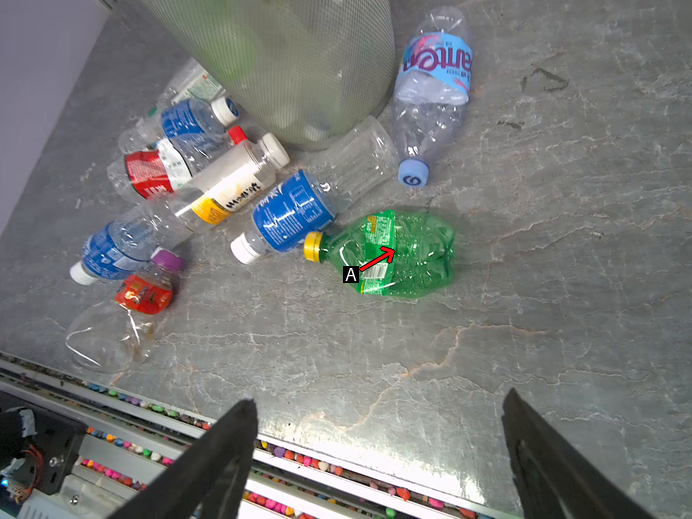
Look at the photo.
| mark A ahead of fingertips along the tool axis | 0.20 meters |
